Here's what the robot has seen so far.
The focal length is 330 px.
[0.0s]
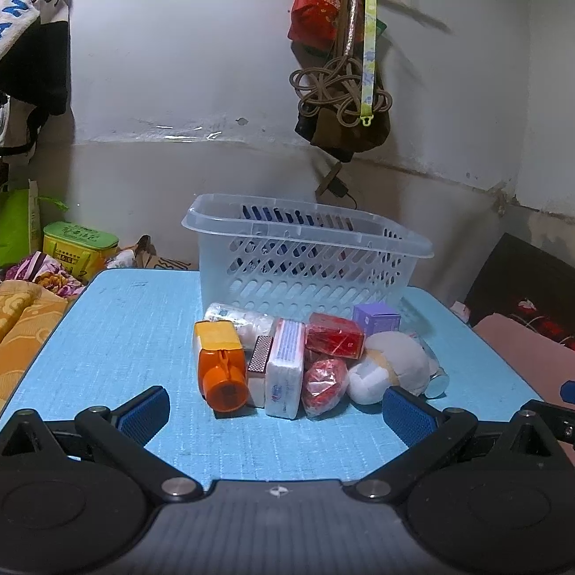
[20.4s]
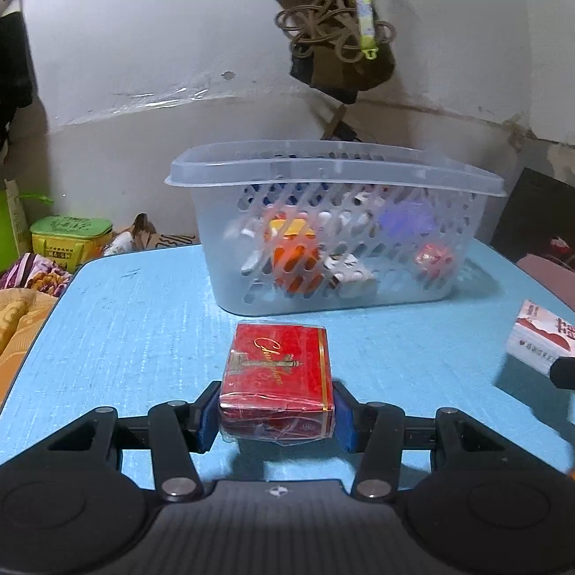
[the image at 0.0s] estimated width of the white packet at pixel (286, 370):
0.027 meters
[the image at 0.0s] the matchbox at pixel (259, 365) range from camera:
0.257 meters
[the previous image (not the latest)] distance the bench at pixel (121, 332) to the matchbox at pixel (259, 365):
0.175 meters
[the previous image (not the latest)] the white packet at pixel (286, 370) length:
0.084 meters
